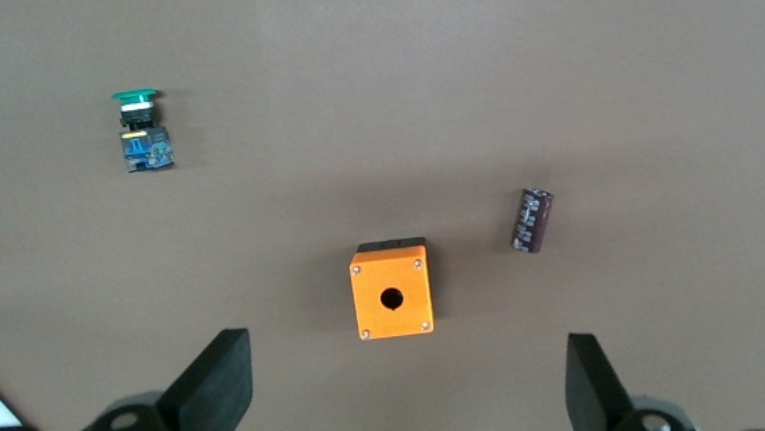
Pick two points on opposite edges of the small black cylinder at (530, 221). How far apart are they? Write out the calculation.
Physical size ≈ 6.6 cm
Edge pixels: (523, 252), (539, 190)
Size in pixels = √((539 − 523)² + (252 − 190)²) = 64 px
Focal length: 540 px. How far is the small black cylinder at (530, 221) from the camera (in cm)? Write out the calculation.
Depth = focal length × physical size ÷ size in pixels = 540 × 6.6 ÷ 64 = 55.7 cm
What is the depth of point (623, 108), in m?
0.560
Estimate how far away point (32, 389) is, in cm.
58.4
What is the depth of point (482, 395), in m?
0.604
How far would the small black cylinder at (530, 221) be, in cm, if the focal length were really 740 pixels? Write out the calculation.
Depth = focal length × physical size ÷ size in pixels = 740 × 6.6 ÷ 64 = 76.3 cm
